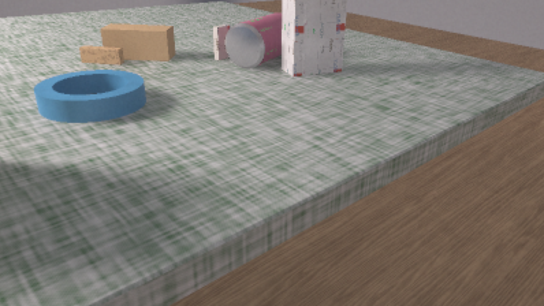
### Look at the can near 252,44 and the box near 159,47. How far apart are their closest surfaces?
About 8.8 cm.

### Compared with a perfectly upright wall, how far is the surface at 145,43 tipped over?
About 0 deg.

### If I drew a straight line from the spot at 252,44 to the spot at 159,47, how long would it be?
About 14.7 cm.

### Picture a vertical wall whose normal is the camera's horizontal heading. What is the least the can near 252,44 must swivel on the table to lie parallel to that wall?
About 63 deg.

